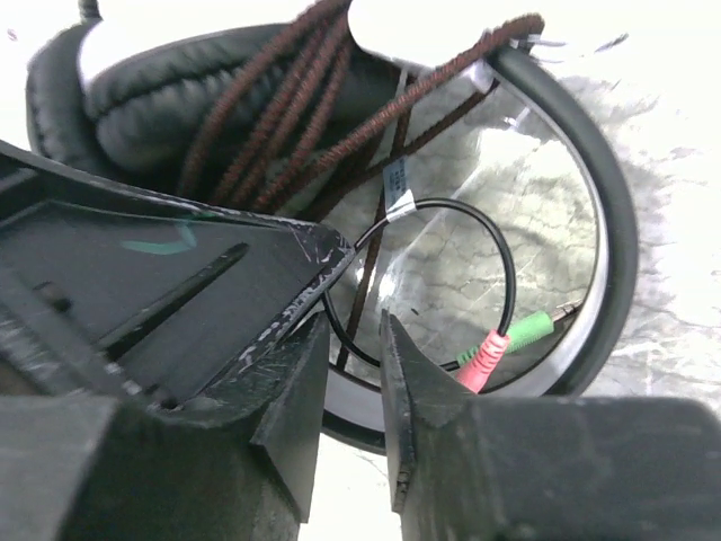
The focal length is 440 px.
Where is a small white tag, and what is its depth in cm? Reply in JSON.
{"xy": [399, 196], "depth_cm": 17.0}
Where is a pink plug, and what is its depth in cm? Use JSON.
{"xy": [474, 374], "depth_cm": 13.9}
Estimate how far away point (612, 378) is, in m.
0.149
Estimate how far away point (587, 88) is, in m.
0.146
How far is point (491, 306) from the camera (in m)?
0.168
